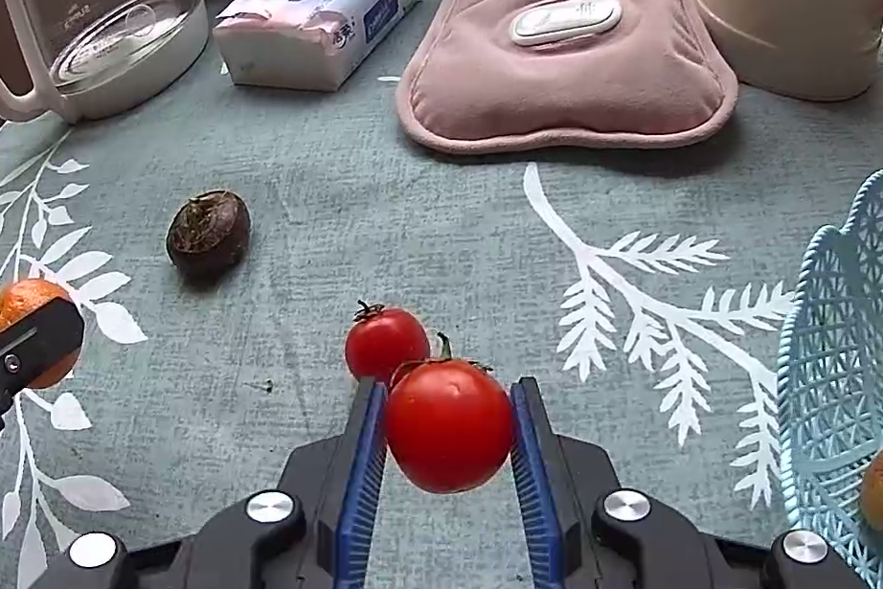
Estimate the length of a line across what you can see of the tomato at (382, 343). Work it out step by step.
Actual size ≈ 2.8 cm
Edge pixels: (347, 338), (429, 351)
Size in the image = √((429 - 347)² + (351 - 338)²) = 83 px
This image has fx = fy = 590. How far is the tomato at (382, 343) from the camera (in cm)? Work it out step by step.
Depth = focal length × actual size / size in the image = 590 × 2.8 / 83 = 19.9 cm
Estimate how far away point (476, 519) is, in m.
0.169
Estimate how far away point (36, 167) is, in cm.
35.9
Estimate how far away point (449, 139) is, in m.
0.277
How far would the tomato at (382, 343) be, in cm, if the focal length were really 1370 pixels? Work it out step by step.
Depth = focal length × actual size / size in the image = 1370 × 2.8 / 83 = 46.2 cm
